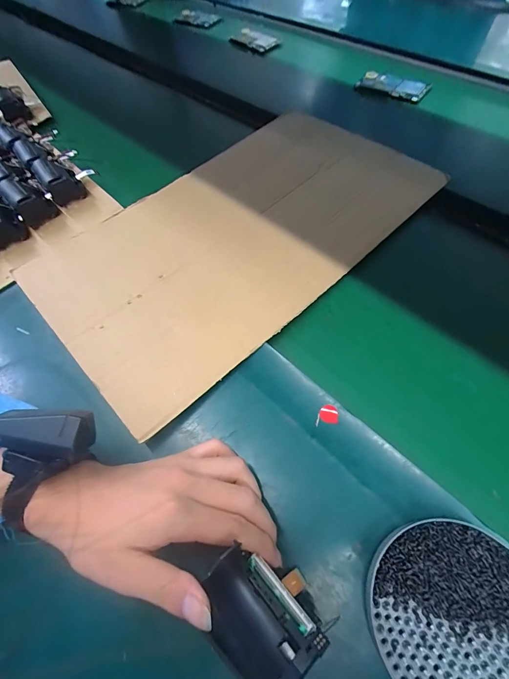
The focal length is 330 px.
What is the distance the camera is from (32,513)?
0.236m

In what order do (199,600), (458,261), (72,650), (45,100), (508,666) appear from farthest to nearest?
(45,100), (458,261), (72,650), (508,666), (199,600)

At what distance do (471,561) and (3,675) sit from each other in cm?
34.3

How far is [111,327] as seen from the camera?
363 millimetres

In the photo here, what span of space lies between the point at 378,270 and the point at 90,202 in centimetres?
42.6

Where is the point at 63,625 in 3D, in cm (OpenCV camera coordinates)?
(-14.5, 21.8, 25.1)

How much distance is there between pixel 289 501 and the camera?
0.277 meters

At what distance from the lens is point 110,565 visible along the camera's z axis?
208 mm

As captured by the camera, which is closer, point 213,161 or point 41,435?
point 41,435

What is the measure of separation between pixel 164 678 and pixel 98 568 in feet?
0.330

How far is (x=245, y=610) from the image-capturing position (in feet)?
0.692

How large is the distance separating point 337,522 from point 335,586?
0.042m

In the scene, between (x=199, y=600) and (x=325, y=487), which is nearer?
(x=199, y=600)

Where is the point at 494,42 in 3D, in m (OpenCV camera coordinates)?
(0.606, -0.749, 0.832)

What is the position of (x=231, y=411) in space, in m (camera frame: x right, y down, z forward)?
(-0.022, 0.068, 0.314)

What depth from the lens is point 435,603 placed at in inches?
8.79

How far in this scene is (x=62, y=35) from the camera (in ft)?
3.166

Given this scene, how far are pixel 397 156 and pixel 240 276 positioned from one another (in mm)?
296

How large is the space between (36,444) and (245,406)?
16.8 centimetres

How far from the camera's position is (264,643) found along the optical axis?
199mm

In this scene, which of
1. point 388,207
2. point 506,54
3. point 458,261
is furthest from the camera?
point 506,54

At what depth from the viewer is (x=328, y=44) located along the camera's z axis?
75.5cm

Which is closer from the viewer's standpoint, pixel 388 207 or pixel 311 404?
pixel 311 404
